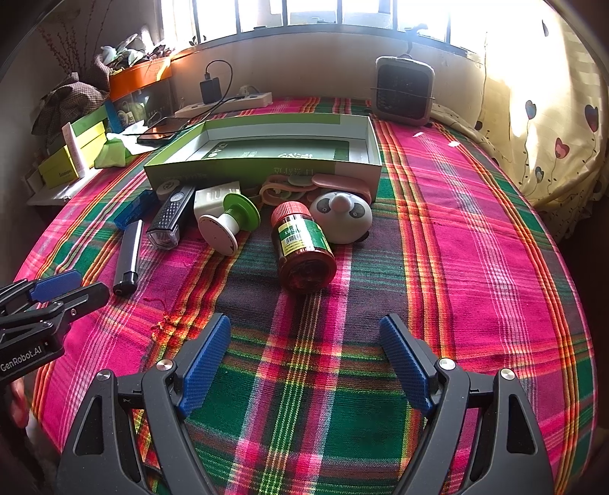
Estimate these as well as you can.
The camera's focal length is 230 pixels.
The picture puts the green-and-white spool at pixel (232, 225) at a depth of 0.149 metres.
Checking the panda-faced gadget at pixel (340, 221) against the green box at pixel (266, 167), the one with less depth is the panda-faced gadget.
The camera is separated from the spot at pixel (235, 161) by 0.187 metres.
The estimated distance from the black torch at pixel (169, 217) to the red bottle at pixel (302, 245) is 0.114 metres.
The picture puts the plaid cloth at pixel (456, 266) at a depth of 0.145 metres.
